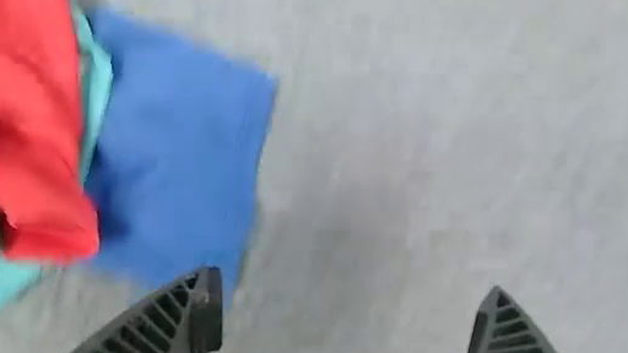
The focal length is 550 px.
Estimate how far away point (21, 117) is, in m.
0.27
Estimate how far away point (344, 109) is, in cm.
37.4
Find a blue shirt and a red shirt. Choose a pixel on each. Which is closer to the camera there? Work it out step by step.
Blue shirt: at (173, 159), depth ≈ 33.1 cm
Red shirt: at (9, 58), depth ≈ 27.6 cm
Compare the depths: 27.6 < 33.1
Closer: red shirt
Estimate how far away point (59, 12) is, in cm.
29.6
